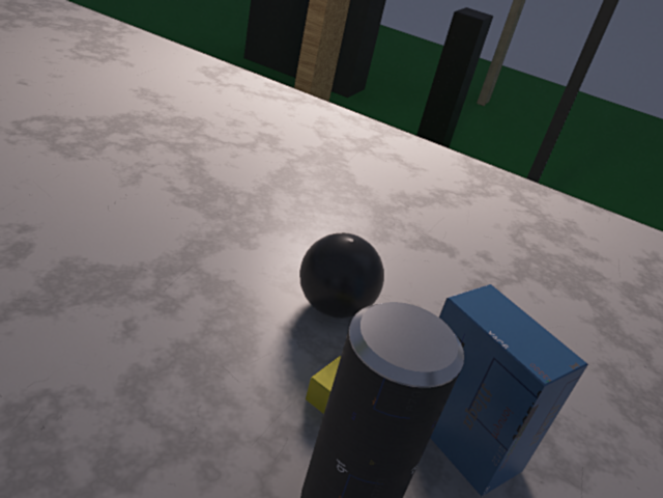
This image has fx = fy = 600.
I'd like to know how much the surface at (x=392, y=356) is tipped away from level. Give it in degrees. 0
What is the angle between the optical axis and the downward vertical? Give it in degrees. 57
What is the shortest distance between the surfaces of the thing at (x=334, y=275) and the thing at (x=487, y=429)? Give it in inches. 2.9
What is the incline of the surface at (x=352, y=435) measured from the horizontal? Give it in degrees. 90
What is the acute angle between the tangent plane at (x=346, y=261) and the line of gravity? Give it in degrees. 53
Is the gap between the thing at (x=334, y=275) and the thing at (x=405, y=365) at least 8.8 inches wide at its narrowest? no
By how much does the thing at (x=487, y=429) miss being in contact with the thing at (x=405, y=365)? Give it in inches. 2.1
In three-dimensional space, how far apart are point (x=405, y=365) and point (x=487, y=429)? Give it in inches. 5.1
